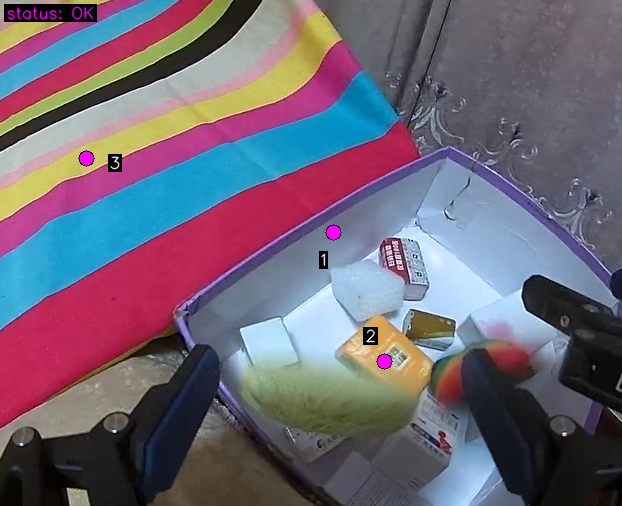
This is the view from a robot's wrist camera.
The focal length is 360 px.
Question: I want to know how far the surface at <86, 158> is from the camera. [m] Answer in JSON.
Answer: {"estimate_m": 0.277}

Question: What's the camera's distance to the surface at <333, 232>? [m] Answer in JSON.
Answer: {"estimate_m": 0.284}

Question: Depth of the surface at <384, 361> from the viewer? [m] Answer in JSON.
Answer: {"estimate_m": 0.280}

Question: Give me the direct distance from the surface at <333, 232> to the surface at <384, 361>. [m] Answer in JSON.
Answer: {"estimate_m": 0.112}

